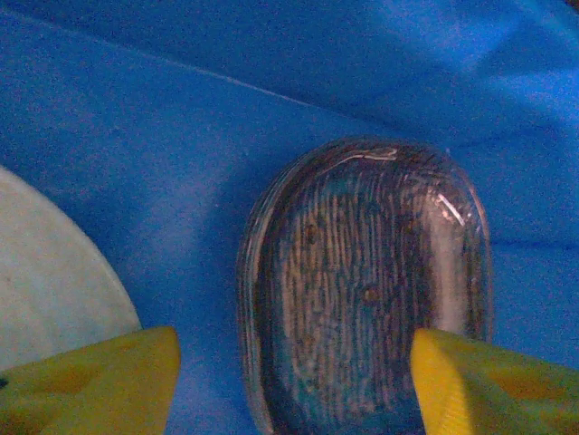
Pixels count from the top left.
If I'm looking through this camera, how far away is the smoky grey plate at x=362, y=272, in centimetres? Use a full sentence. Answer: Relative to the camera, the smoky grey plate at x=362, y=272 sits at a depth of 16.4 cm.
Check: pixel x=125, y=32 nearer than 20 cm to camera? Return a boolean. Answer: True
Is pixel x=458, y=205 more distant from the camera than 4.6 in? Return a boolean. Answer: True
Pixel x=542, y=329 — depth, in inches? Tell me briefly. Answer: The range from the camera to pixel x=542, y=329 is 6.8 in.
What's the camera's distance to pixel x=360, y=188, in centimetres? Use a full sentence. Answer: Relative to the camera, pixel x=360, y=188 sits at a depth of 15.7 cm.
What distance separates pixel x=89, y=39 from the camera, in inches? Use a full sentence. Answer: Relative to the camera, pixel x=89, y=39 sits at a depth of 4.6 in.
